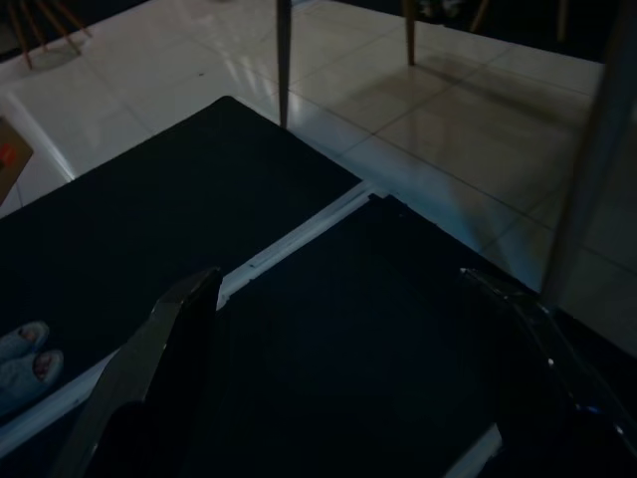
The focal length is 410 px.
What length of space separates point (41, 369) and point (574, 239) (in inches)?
36.04

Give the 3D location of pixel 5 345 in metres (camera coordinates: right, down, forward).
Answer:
(-0.615, 0.211, 0.778)

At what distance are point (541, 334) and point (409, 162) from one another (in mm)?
963

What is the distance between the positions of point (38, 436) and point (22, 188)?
0.888m

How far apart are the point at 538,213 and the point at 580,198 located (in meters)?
0.378

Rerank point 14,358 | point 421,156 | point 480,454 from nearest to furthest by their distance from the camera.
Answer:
point 480,454
point 14,358
point 421,156

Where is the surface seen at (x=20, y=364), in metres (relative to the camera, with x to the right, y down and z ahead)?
(-0.564, 0.241, 0.749)

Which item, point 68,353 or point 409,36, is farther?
point 409,36

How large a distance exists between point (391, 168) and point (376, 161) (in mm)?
49

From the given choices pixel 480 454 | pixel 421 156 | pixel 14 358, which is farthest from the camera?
pixel 421 156

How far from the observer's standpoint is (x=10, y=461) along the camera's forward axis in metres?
0.661

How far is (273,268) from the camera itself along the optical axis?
824mm

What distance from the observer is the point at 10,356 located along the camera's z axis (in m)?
0.769

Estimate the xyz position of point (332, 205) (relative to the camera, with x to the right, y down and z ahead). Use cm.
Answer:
(2.6, -7.1, 92.1)

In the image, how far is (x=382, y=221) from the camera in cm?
86.4

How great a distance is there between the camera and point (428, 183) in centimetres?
94.1

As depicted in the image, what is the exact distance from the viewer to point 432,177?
3.122ft

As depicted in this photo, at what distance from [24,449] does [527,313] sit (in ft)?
2.851

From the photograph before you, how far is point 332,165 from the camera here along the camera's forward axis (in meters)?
1.003

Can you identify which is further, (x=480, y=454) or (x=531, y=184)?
(x=531, y=184)

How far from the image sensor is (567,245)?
0.526 meters

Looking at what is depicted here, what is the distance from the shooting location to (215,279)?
0.108 m

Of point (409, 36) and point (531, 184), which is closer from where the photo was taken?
point (531, 184)
